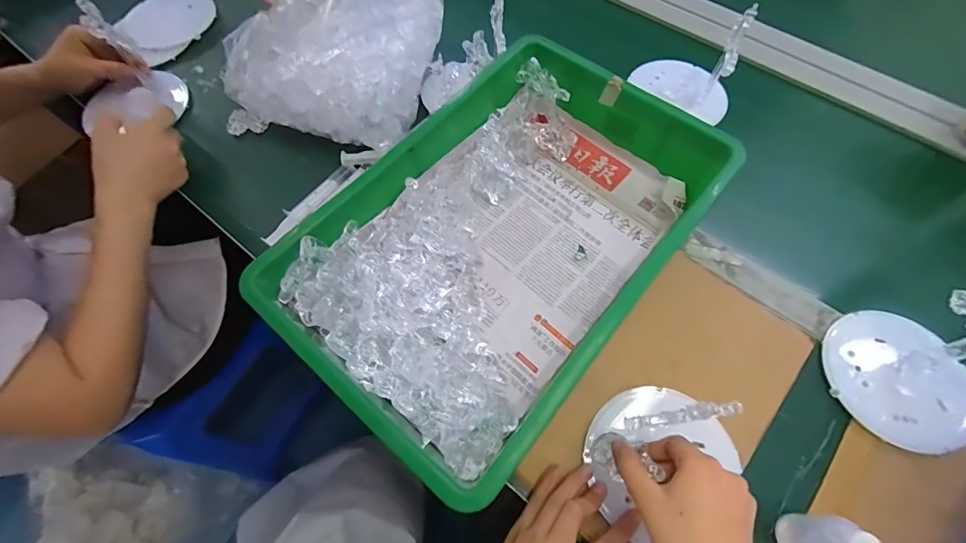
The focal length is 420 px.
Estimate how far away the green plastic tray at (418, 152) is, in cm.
42.3
